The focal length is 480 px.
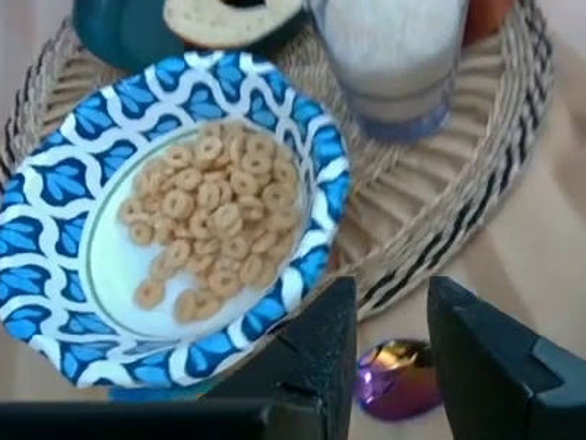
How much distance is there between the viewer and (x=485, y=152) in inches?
9.59

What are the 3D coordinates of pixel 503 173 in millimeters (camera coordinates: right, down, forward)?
(109, -24, 234)

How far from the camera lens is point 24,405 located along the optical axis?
0.126ft

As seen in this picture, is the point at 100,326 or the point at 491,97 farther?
the point at 491,97

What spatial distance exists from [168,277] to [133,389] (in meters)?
0.066

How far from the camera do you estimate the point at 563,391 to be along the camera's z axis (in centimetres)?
5.7

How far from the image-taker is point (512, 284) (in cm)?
21.3

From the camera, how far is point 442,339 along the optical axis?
0.307 ft

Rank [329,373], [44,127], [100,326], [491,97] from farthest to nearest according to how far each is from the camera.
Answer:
[44,127]
[491,97]
[100,326]
[329,373]

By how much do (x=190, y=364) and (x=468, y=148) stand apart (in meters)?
0.174

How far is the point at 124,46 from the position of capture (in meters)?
0.346

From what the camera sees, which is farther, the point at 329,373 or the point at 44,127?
the point at 44,127

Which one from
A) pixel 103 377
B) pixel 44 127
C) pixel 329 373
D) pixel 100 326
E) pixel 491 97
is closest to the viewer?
pixel 329 373

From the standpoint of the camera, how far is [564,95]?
249 millimetres

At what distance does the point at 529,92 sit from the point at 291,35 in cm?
14.8

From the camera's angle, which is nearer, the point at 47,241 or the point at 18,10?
the point at 47,241

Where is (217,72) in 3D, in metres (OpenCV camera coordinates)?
(-0.037, -0.075, 0.249)

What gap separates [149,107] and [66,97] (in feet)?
0.457

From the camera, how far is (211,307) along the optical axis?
0.242m

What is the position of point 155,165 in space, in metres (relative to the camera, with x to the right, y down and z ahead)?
(-0.073, -0.029, 0.272)

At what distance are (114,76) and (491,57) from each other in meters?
0.258

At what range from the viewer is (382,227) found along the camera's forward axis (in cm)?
24.1

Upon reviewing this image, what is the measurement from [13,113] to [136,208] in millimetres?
178
